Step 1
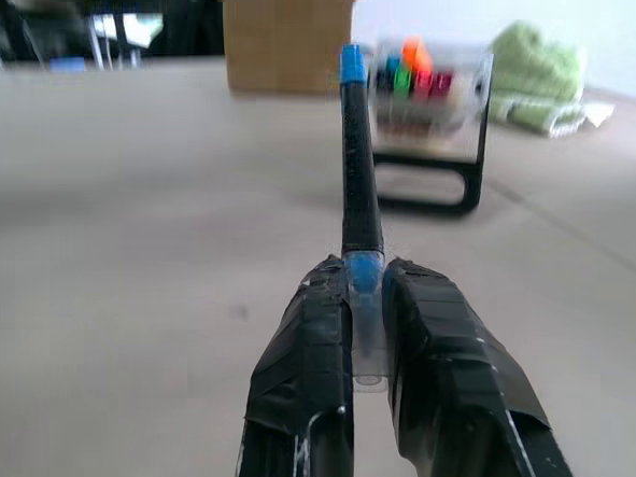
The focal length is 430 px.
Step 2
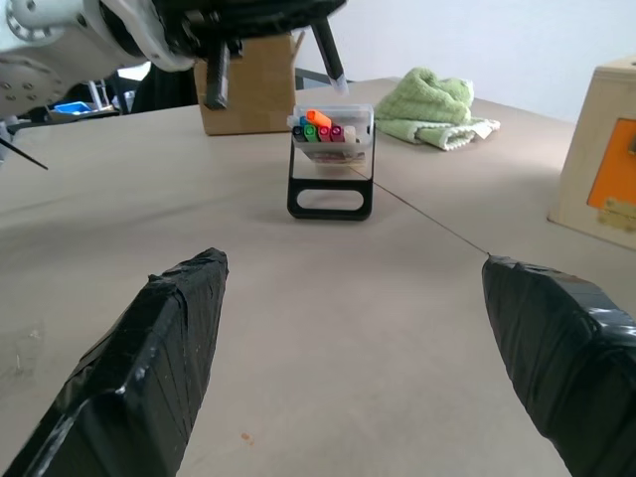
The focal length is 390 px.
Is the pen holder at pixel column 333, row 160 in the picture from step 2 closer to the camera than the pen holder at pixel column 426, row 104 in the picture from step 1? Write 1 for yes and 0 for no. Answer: 0
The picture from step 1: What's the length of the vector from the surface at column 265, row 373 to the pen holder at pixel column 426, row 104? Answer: 22.0 centimetres
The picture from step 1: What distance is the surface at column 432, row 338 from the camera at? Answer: 6.4 centimetres
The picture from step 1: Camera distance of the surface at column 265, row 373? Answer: 6.3 centimetres
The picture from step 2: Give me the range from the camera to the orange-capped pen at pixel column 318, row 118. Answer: 32.2 centimetres
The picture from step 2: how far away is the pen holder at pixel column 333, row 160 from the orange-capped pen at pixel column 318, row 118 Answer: 6.7 centimetres
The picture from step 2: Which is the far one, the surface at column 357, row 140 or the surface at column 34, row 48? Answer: the surface at column 357, row 140
